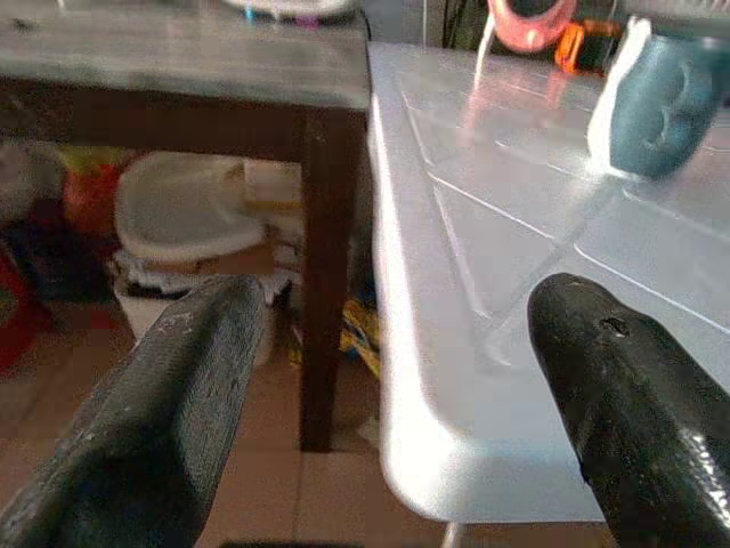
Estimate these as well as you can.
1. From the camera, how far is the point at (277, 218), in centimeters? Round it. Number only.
101
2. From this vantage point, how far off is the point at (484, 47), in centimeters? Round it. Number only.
73
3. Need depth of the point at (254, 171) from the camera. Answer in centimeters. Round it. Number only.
102
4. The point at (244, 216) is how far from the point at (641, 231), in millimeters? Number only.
844
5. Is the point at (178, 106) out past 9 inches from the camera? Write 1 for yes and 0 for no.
1
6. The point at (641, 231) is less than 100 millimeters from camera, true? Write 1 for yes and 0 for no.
0
